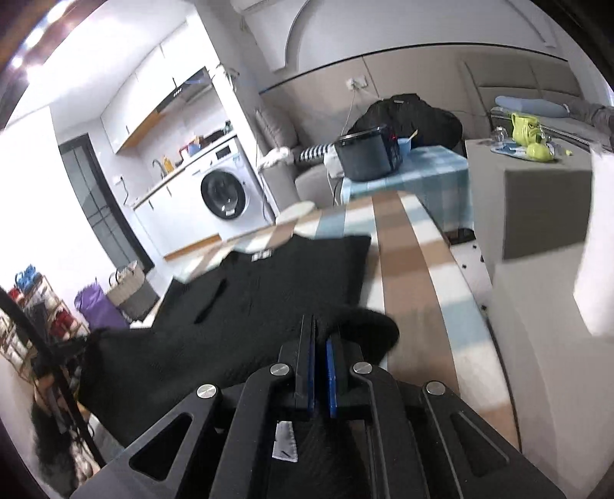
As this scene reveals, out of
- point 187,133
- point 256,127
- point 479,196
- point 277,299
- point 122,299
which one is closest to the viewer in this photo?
point 277,299

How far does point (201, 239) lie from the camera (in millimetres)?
2839

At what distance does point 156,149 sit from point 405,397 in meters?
4.174

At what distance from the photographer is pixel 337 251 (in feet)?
1.272

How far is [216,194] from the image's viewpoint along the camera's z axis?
91.67 inches

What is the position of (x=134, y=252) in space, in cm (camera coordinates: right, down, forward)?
(-281.7, -18.7, 286.3)

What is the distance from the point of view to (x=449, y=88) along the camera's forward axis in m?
1.903

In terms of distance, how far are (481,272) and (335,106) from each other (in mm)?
2491

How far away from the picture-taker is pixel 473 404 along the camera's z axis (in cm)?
14.0

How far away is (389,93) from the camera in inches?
84.81

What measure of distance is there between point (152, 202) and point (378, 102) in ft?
10.122

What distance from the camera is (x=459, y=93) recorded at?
1895mm

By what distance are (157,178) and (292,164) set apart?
8.966 feet

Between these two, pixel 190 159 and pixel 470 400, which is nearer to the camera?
pixel 470 400

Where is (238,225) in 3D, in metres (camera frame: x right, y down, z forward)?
(-0.844, -0.432, 2.477)

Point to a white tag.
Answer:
(286, 445)

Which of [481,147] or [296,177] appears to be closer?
[481,147]

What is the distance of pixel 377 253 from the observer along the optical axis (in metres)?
0.373
